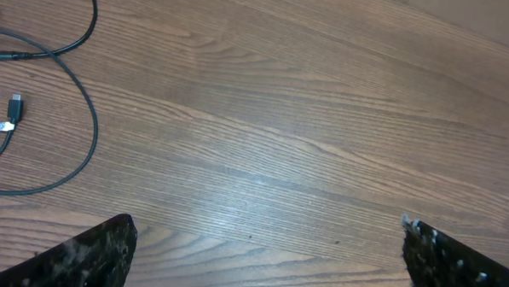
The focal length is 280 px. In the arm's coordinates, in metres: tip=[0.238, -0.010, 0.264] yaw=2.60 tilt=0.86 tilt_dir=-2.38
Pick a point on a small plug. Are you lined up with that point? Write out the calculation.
Small plug: at (13, 113)
Where the gripper would land if lowered vertically: (206, 236)
Offset right in the image ≈ -0.233 m
Offset up in the image ≈ 0.129 m
Image right, in the arm's axes = (cos(yaw), sin(yaw)) = (cos(2.60), sin(2.60)) = (-0.857, 0.516)
Image up, in the arm's axes = (-sin(yaw), cos(yaw)) = (-0.516, -0.857)
Move = offset right · image right + offset up · image up = -0.233 · (-0.857, 0.516) + 0.129 · (-0.516, -0.857) = (0.133, -0.231) m
Goal = tip + move = (0.238, -0.010) + (0.133, -0.231) = (0.371, -0.241) m
Distance to move = √(0.133² + (-0.231)²) = 0.267 m
Lined up (within 0.02 m)? 0.267 ≥ 0.02, so no
